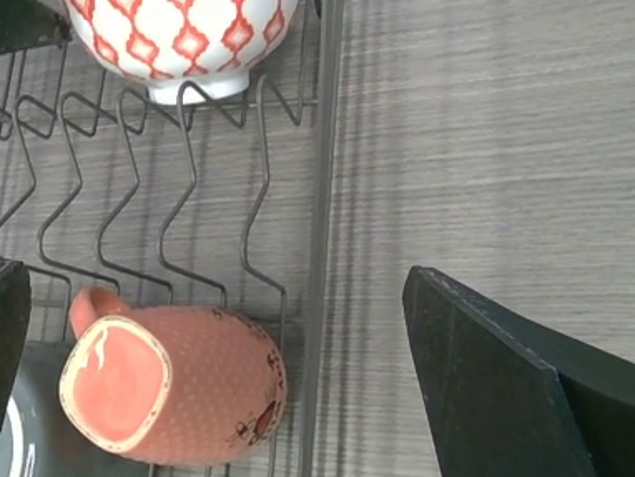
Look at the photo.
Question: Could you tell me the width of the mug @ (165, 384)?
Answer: 5.8 cm.

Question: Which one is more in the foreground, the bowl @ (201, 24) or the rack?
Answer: The bowl.

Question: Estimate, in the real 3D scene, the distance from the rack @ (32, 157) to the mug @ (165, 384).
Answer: 23.6 cm.

